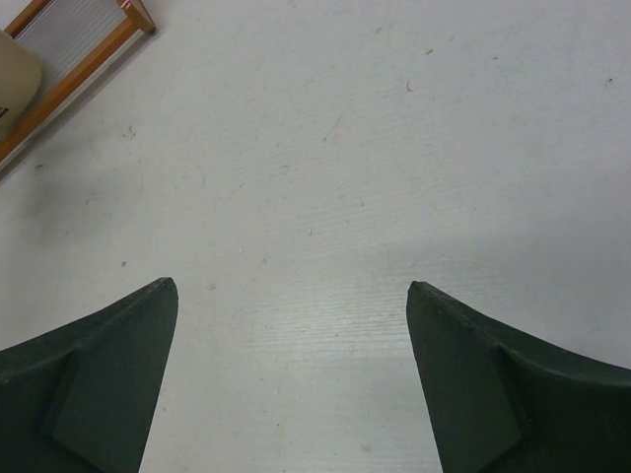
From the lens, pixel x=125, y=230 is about 0.354 m away.
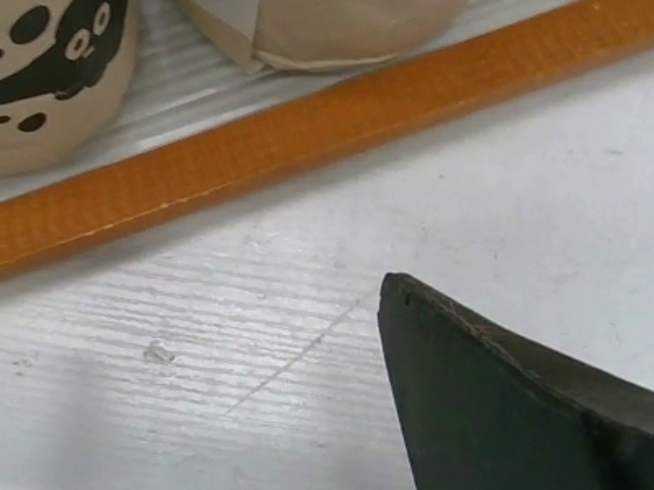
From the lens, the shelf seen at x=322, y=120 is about 0.202 m away.
